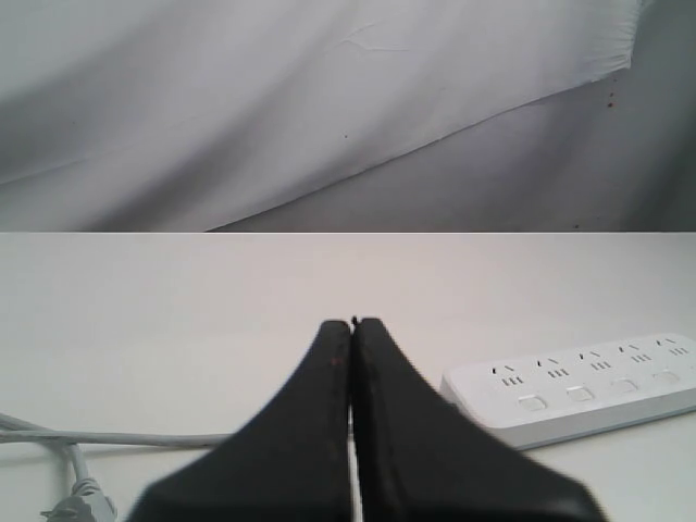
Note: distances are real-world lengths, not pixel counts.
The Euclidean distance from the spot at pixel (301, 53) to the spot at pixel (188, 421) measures 59.7 centimeters.
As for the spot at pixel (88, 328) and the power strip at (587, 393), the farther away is the spot at pixel (88, 328).
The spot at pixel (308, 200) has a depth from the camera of 92.6 centimeters.
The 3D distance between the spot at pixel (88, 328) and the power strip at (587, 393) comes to 42.3 centimeters.
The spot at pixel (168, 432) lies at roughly 38.3 centimeters from the camera.
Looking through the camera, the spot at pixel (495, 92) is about 91.8 centimeters away.
